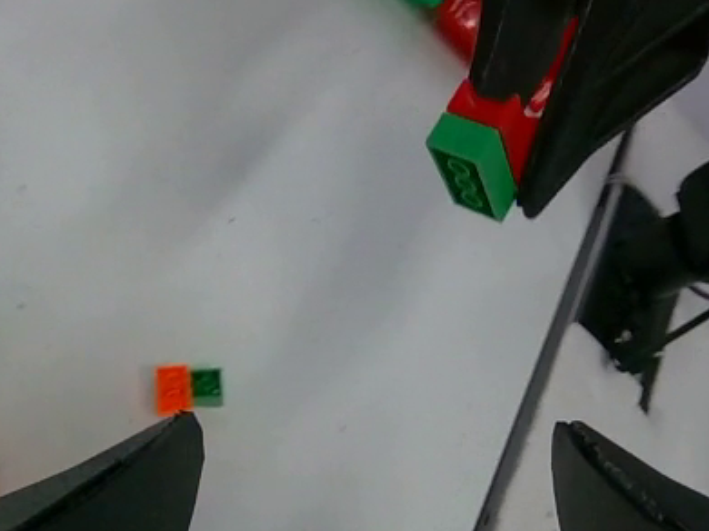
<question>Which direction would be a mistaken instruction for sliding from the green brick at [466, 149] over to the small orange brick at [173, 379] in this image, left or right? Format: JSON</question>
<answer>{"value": "right"}</answer>
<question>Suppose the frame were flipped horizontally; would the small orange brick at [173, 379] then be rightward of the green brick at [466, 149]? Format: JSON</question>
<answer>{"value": "yes"}</answer>
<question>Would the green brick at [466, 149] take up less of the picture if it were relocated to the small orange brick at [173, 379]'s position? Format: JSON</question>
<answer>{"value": "yes"}</answer>
